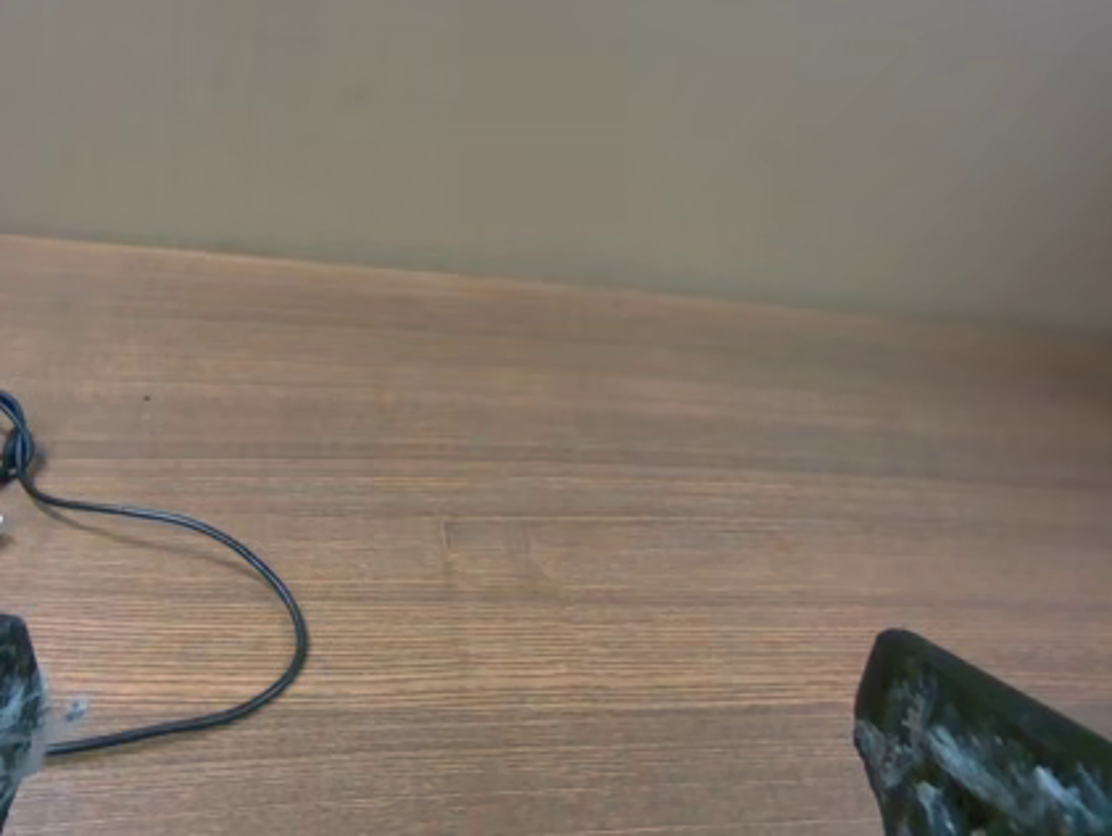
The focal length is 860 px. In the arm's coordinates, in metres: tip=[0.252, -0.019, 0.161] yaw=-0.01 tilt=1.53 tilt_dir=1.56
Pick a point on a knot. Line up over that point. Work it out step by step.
Knot: pixel (22, 444)
Where the gripper would land: below the picture
Gap right in the picture ≈ -0.175 m
Gap up in the picture ≈ 0.250 m
Picture right, in the arm's axes = (cos(yaw), sin(yaw)) = (cos(-0.01), sin(-0.01)) = (1.000, -0.010)
Picture up, in the arm's axes = (-sin(yaw), cos(yaw)) = (0.010, 1.000)
Move = gap right · picture right + gap up · picture up = -0.175 · (1.000, -0.010) + 0.250 · (0.010, 1.000) = (-0.172, 0.252) m
Goal = tip + move = (0.252, -0.019) + (-0.172, 0.252) = (0.080, 0.233) m
Distance to move = √((-0.172)² + 0.252²) = 0.305 m
Lined up to begin with (within 0.02 m)? 0.305 ≥ 0.02, so no
